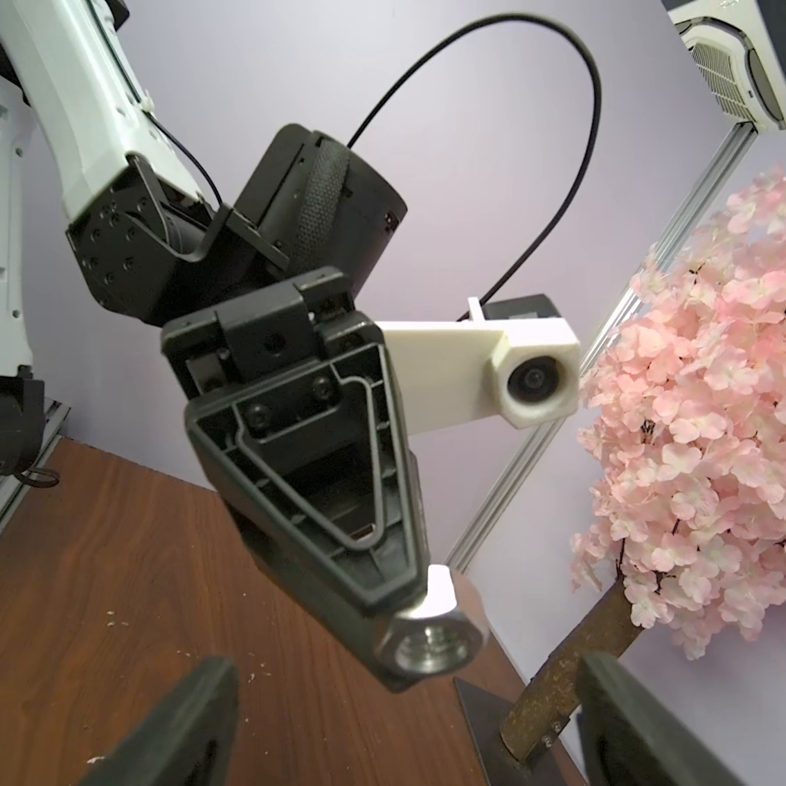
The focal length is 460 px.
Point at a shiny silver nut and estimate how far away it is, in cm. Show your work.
Pixel: (433, 636)
Edges: (407, 607), (472, 659)
Size in pixels = √((472 - 407)² + (659 - 607)²) = 83 px
Actual size ≈ 2.1 cm
Depth = focal length × actual size / size in pixels = 460 × 2.1 / 83 = 11.6 cm
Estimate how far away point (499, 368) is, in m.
0.187
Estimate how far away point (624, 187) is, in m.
0.818
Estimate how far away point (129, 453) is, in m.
0.722
